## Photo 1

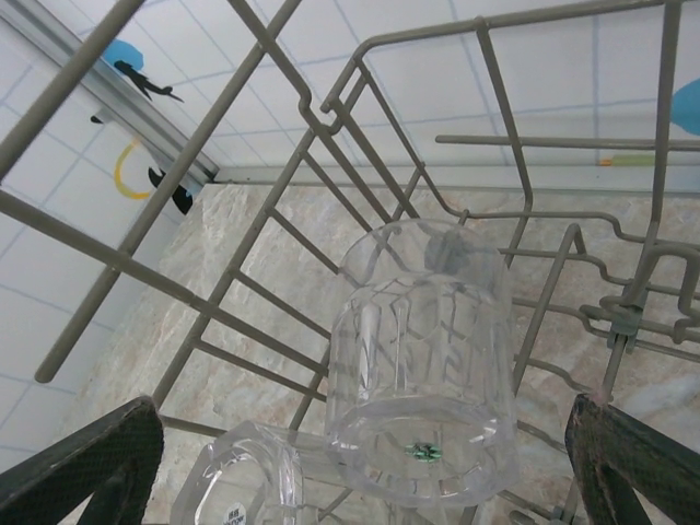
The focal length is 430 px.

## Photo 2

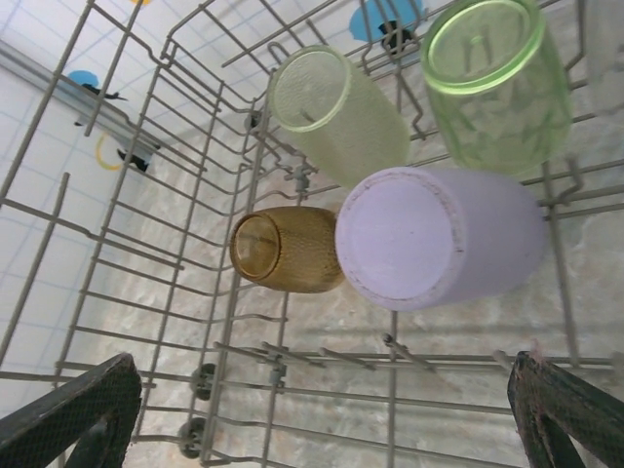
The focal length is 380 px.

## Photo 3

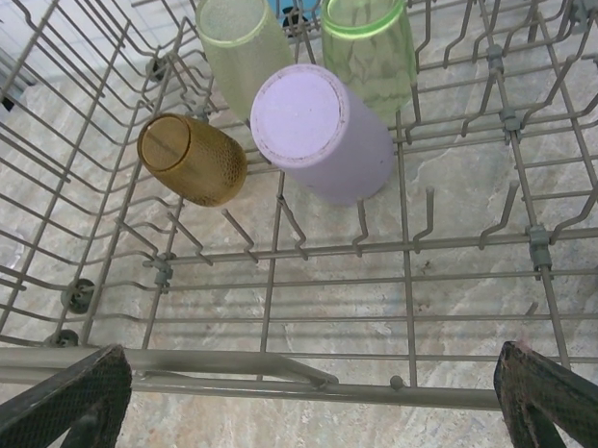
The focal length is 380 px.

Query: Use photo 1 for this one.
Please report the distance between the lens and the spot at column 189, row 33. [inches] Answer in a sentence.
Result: The depth of the spot at column 189, row 33 is 14.7 in.
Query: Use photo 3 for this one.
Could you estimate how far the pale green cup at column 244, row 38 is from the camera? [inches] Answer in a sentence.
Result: Seen from the camera, the pale green cup at column 244, row 38 lies at a depth of 11.0 in.
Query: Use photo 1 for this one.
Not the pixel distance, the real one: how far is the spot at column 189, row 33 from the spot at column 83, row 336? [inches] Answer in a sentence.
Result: The distance of the spot at column 189, row 33 from the spot at column 83, row 336 is about 14.8 in.
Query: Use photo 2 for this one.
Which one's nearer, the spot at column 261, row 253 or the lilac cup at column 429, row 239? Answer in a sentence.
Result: Of the spot at column 261, row 253 and the lilac cup at column 429, row 239, the one in front from the camera's view is the lilac cup at column 429, row 239.
